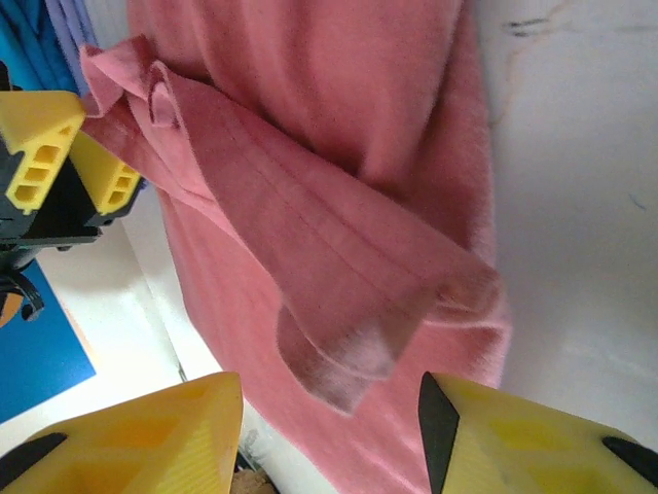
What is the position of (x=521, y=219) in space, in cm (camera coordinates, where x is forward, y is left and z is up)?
(9.7, -4.7, 0.7)

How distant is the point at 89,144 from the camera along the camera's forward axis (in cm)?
24.7

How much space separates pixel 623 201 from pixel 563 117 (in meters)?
0.020

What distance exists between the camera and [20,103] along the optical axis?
0.628 feet

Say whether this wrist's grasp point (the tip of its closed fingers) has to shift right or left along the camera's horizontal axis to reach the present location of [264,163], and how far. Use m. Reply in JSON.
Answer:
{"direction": "left", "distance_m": 0.024}

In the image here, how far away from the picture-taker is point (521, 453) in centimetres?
6.0

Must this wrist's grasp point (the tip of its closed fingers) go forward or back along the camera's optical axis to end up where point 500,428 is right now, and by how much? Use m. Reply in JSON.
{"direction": "back", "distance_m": 0.024}

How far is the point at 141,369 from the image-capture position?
75.2 cm

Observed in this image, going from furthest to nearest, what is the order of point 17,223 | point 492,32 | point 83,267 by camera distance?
point 83,267 → point 17,223 → point 492,32

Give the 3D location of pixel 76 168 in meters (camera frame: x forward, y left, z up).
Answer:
(0.255, 0.160, 0.050)

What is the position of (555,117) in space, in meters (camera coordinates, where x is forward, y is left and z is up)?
(0.082, -0.047, 0.027)

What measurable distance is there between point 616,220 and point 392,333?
0.056 meters

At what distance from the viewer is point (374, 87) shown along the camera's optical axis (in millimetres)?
110

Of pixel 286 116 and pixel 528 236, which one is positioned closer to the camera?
pixel 528 236

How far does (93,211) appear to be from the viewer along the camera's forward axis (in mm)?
254

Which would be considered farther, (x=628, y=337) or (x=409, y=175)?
(x=409, y=175)

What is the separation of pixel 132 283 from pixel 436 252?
0.712 metres

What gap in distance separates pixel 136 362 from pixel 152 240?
369 millimetres

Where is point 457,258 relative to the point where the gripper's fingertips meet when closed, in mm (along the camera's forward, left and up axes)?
(10, -32, 31)

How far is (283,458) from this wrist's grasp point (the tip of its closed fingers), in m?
0.345

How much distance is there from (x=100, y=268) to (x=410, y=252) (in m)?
0.693

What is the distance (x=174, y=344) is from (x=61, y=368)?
0.604 feet

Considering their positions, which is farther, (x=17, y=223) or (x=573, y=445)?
(x=17, y=223)

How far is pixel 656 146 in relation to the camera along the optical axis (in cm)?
7.1

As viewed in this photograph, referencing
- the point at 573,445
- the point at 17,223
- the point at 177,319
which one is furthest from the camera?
the point at 177,319

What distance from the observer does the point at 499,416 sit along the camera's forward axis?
0.232 ft

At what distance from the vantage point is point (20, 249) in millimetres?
235
